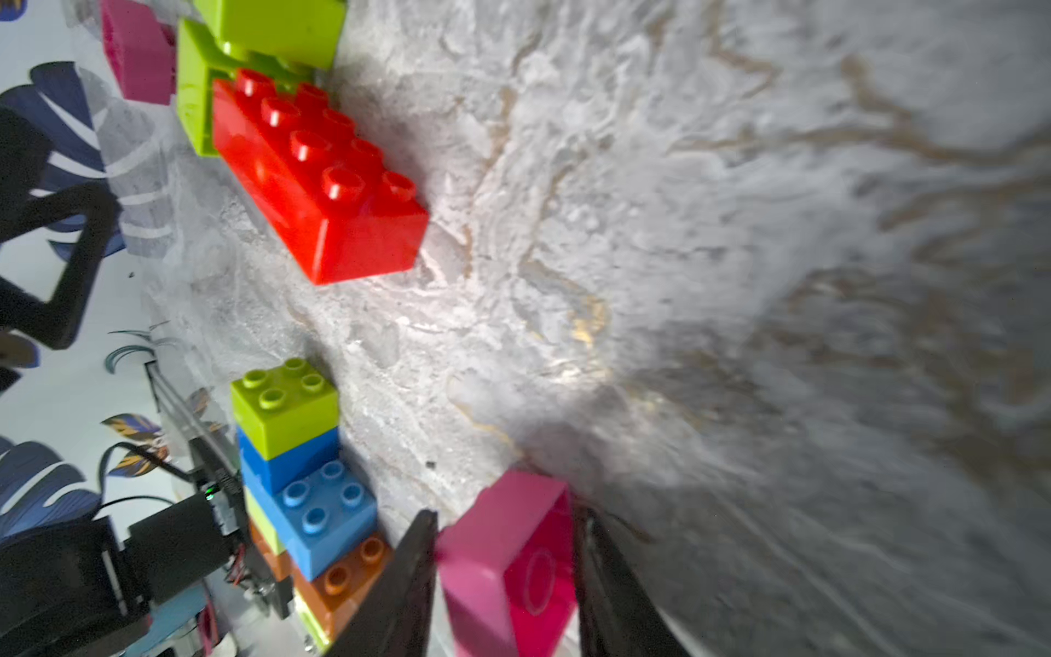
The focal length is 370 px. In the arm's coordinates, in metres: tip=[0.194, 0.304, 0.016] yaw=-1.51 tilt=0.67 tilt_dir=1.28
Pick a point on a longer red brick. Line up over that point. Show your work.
Longer red brick: pixel (318, 177)
Spot straight below the gripper: (511, 531)
Gap right in the picture ≈ -0.047 m
Gap up in the picture ≈ 0.082 m
Picture right, in the arm's axes = (cos(yaw), sin(yaw)) = (cos(-1.51), sin(-1.51)) = (0.061, -0.998)
Picture up, in the arm's axes = (-sin(yaw), cos(yaw)) = (0.998, 0.061)
Move = gap right · picture right + gap up · picture up = -0.047 · (0.061, -0.998) + 0.082 · (0.998, 0.061) = (0.079, 0.052) m
Target = tip + move = (0.194, 0.304) + (0.079, 0.052) = (0.273, 0.356) m
Distance to move = √(0.079² + 0.052²) = 0.095 m
Lined up before moving (within 0.02 m)? 0.095 ≥ 0.02, so no
